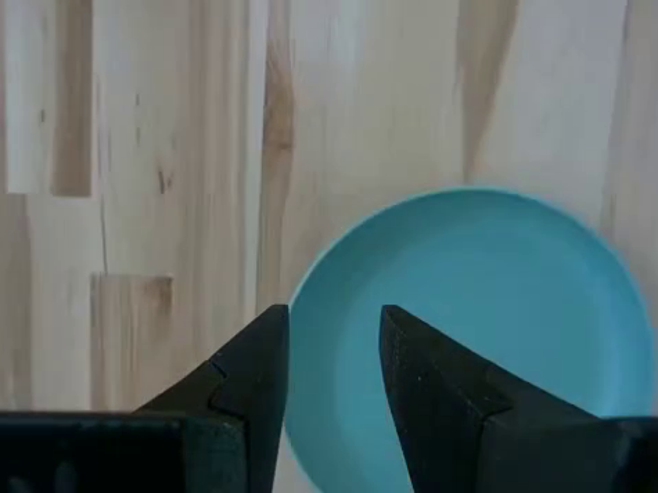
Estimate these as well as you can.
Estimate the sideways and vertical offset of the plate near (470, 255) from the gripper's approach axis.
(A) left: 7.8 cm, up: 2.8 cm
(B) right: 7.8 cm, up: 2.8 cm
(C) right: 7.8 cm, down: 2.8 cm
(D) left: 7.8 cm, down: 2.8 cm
(C)
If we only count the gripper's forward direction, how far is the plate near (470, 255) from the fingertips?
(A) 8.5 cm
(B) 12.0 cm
(B)
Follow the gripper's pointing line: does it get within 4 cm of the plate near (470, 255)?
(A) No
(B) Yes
(A)
